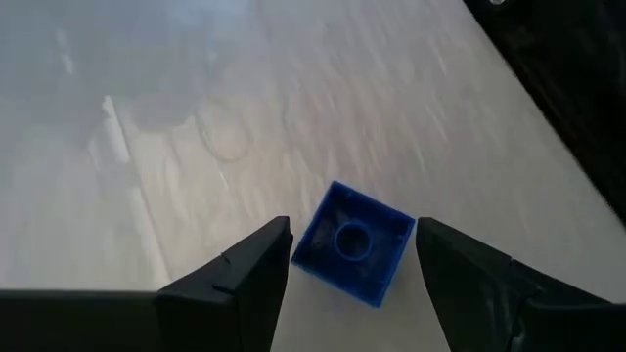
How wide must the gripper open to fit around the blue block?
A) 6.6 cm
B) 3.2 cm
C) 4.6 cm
B) 3.2 cm
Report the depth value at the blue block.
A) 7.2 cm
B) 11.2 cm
B) 11.2 cm
